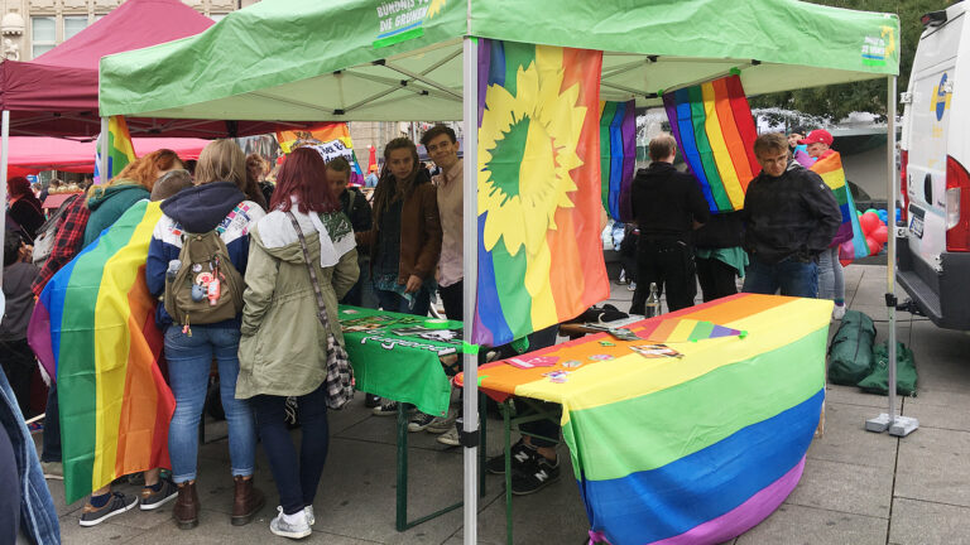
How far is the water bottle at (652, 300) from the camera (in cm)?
479.7
